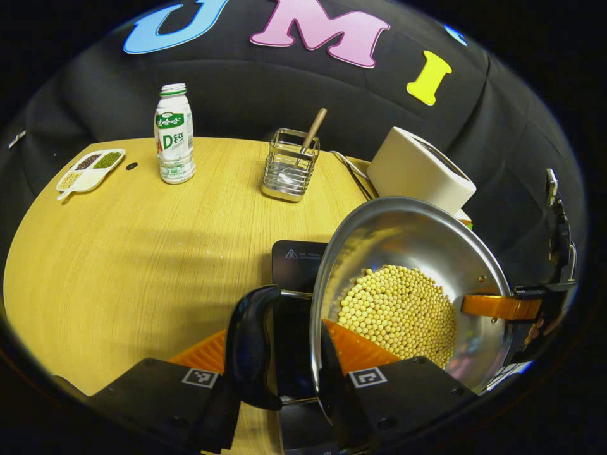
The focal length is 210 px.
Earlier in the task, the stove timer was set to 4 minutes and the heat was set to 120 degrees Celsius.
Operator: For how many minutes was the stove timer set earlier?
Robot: The stove timer was set to 4 minutes.
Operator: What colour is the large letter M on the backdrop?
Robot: The letter M is pink.
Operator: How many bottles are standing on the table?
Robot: There is one bottle on the table.
Operator: Find the distance between the bean-filled pot at 423,253 and the counter at 133,265. Report lengths in mm. Reply in plain English.
Robot: Roughly 387 mm.
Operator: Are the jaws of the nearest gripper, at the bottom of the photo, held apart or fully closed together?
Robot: They are held apart, so the gripper is not fully closed.
